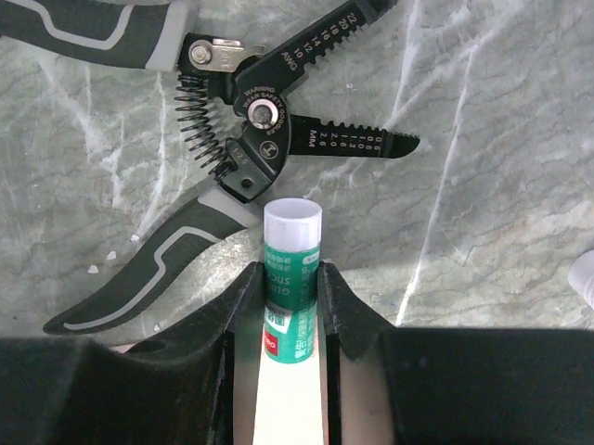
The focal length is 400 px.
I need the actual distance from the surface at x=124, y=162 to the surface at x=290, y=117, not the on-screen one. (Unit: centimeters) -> 6.2
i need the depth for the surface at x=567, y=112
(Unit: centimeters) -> 12.7
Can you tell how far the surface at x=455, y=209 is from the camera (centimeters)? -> 14.3
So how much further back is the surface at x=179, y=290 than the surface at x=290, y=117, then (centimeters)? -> 3.7
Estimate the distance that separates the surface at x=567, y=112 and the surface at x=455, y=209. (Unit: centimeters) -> 4.7
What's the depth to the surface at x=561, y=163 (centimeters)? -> 13.4
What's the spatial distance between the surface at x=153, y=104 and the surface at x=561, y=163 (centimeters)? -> 13.9
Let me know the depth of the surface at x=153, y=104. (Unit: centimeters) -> 13.4
